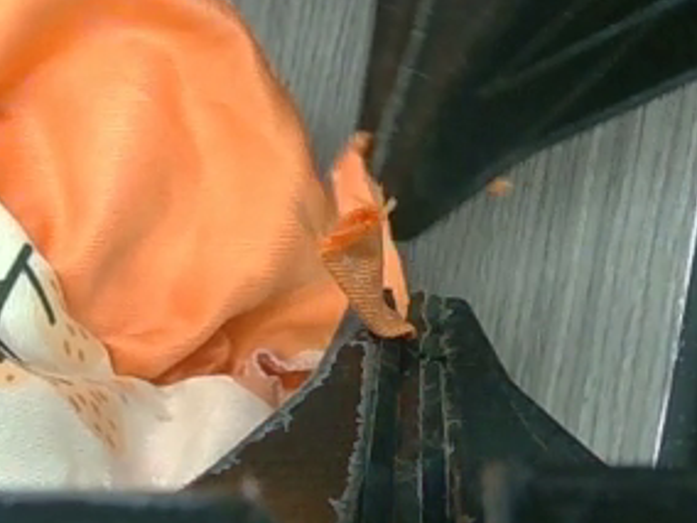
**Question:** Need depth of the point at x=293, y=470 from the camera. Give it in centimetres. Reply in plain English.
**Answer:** The camera is separated from the point at x=293, y=470 by 8.6 cm.

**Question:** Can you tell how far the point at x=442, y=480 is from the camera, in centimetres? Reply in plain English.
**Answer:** The point at x=442, y=480 has a depth from the camera of 8.4 cm.

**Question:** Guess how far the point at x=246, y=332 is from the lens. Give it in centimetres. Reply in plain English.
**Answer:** In this image, the depth of the point at x=246, y=332 is roughly 18.2 cm.

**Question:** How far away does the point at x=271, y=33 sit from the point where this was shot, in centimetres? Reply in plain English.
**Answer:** From the viewpoint of this photo, the point at x=271, y=33 is 29.7 cm away.

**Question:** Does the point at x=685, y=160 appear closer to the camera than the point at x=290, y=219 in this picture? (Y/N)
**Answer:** N

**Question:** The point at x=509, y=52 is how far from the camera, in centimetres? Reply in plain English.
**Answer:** Seen from the camera, the point at x=509, y=52 lies at a depth of 15.6 cm.

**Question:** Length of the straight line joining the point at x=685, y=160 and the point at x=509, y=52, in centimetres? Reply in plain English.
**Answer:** The actual distance between the point at x=685, y=160 and the point at x=509, y=52 is close to 13.4 cm.

